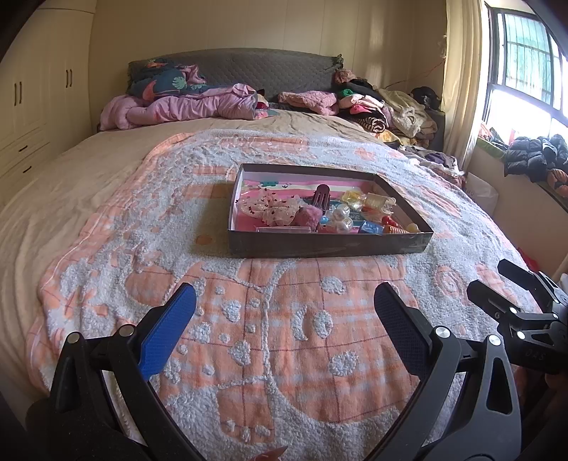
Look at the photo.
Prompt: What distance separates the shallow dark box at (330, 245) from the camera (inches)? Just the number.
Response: 10.4

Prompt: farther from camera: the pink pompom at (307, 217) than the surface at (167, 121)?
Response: No.

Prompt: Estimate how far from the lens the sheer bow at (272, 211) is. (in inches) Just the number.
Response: 11.5

